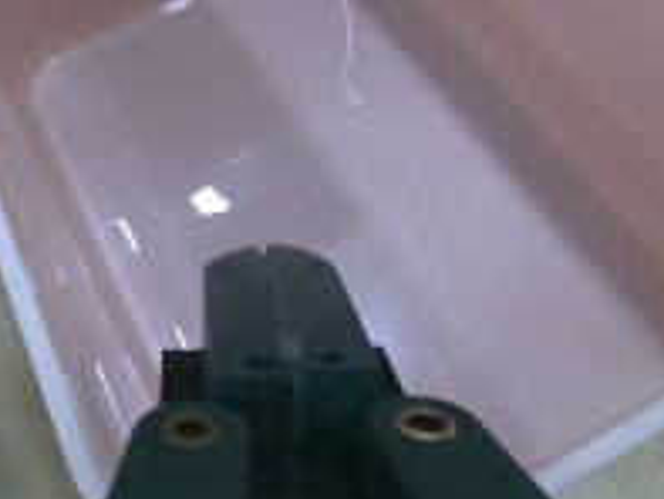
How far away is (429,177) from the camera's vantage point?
0.798 feet

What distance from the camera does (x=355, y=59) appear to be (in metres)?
0.264

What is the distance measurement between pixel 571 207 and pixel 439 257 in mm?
43

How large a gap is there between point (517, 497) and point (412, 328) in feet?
0.514

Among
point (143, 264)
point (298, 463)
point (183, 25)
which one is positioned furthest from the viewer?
point (183, 25)

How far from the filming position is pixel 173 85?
25.8 centimetres

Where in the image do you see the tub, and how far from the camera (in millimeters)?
(426,150), 247 millimeters

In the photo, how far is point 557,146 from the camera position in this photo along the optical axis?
9.75 inches

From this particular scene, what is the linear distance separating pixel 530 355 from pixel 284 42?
5.37 inches

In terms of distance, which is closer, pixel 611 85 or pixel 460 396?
pixel 460 396

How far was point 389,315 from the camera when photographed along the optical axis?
0.222 m

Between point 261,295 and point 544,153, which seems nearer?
point 261,295

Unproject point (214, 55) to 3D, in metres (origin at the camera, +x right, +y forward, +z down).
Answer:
(-0.043, 0.265, -0.070)

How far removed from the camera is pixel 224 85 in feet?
0.848

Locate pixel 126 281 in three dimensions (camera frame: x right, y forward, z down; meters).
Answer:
(-0.065, 0.224, 0.010)

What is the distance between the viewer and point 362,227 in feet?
0.770

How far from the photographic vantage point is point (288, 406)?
8.0 centimetres

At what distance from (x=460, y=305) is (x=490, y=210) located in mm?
34
